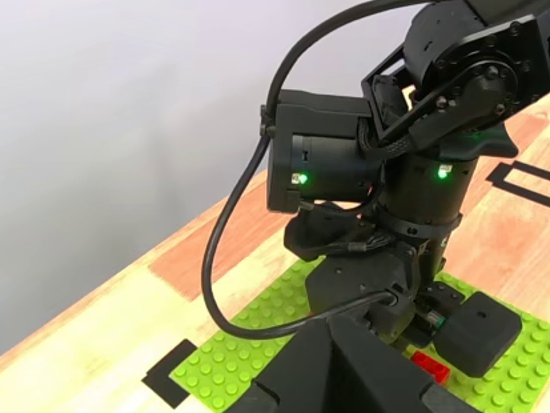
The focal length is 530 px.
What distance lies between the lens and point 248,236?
592 millimetres

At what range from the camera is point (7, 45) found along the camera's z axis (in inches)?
35.34

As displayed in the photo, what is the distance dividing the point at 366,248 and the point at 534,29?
0.16 meters

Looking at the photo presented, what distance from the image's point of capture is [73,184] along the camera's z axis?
1.09 metres

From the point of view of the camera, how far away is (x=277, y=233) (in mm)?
591

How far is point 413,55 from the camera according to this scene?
0.31 m

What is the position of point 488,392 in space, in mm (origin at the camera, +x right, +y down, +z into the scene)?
(174, 151, 415)

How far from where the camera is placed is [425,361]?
0.42m

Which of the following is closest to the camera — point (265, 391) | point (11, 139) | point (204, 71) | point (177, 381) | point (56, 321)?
point (265, 391)

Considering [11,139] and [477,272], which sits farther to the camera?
[11,139]

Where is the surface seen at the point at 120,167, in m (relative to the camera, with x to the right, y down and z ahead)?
(-0.341, -0.086, 1.166)

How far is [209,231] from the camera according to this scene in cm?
60.2

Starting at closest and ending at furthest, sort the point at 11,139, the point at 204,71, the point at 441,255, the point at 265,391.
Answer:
the point at 265,391
the point at 441,255
the point at 11,139
the point at 204,71

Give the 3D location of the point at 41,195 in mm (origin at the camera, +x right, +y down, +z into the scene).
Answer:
(-464, -22, 1046)

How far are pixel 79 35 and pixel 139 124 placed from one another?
9.09 inches

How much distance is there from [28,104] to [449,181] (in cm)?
85.9

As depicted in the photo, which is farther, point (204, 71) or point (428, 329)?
point (204, 71)

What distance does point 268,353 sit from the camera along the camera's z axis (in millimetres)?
459

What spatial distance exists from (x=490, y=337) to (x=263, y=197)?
351 millimetres

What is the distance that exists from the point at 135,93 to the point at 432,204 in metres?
0.92

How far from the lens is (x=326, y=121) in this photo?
32.7 centimetres

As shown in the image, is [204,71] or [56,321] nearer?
[56,321]

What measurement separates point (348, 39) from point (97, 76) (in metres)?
0.82
